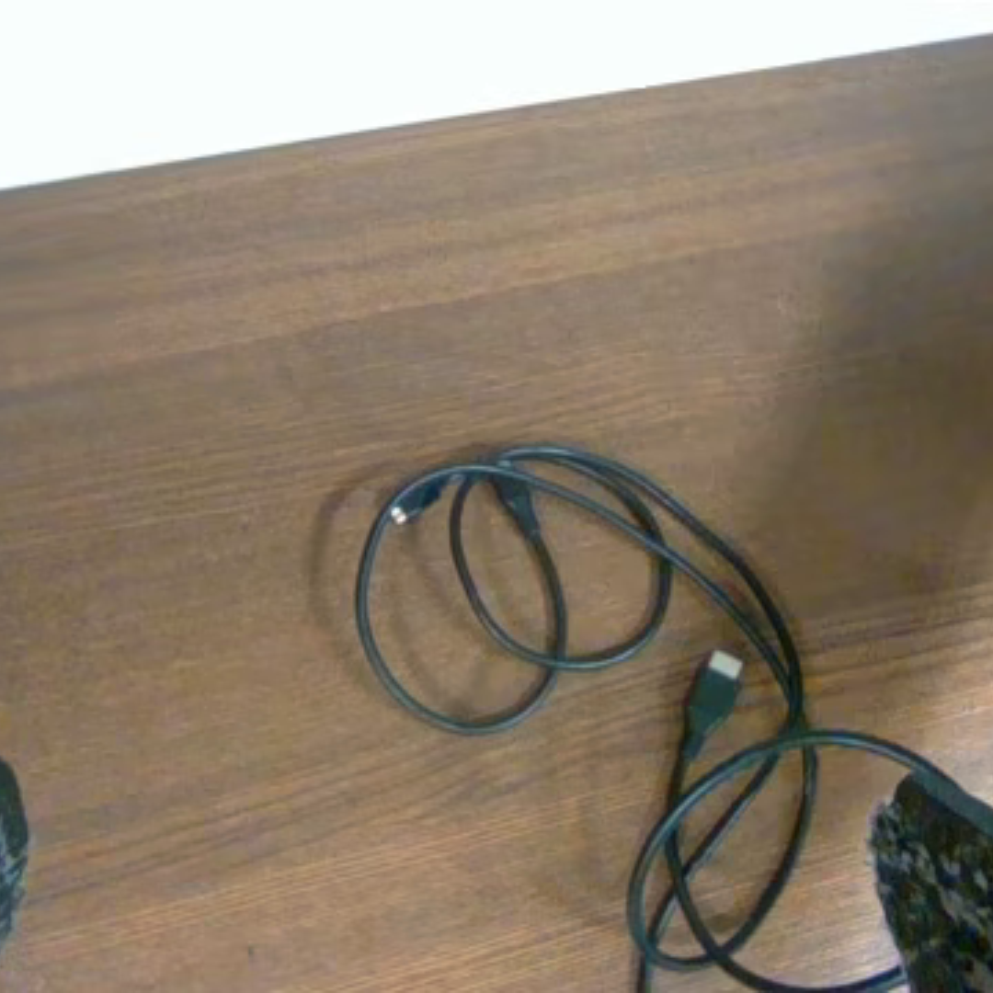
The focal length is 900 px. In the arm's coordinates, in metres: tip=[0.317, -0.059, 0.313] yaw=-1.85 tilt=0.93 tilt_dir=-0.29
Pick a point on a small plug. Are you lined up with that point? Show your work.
Small plug: pixel (710, 701)
Where the gripper would land, going straight down: (448, 919)
Offset right in the picture ≈ 0.121 m
Offset up in the picture ≈ 0.095 m
Picture right, in the arm's axes = (cos(yaw), sin(yaw)) = (cos(-1.85), sin(-1.85)) = (-0.276, -0.961)
Picture up, in the arm's axes = (-sin(yaw), cos(yaw)) = (0.961, -0.276)
Move = offset right × picture right + offset up × picture up = 0.121 × (-0.276, -0.961) + 0.095 × (0.961, -0.276) = (0.058, -0.143) m
Goal = tip + move = (0.317, -0.059) + (0.058, -0.143) = (0.375, -0.202) m
Length of the move = √(0.058² + (-0.143)²) = 0.154 m
Lined up (within 0.02 m)? 0.154 ≥ 0.02, so no
